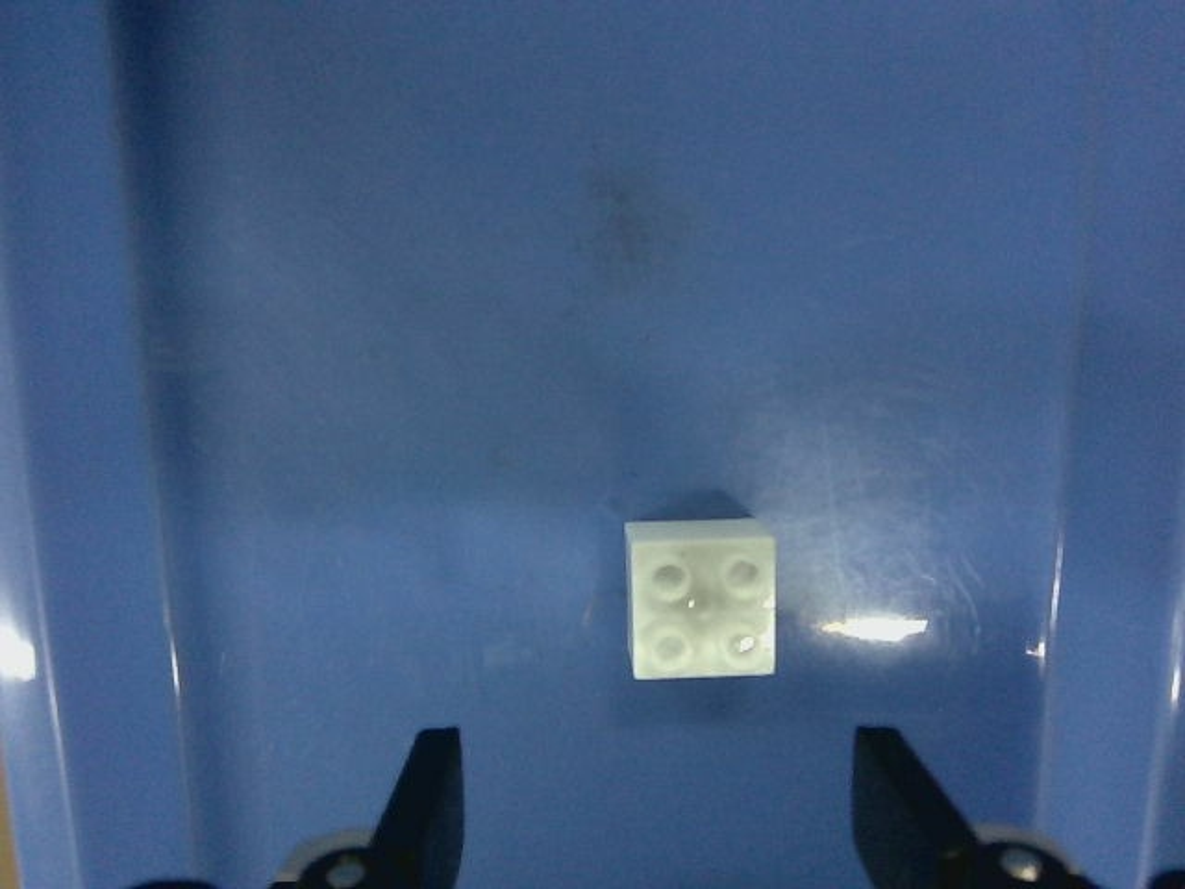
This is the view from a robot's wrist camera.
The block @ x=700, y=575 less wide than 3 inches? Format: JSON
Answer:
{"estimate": true}
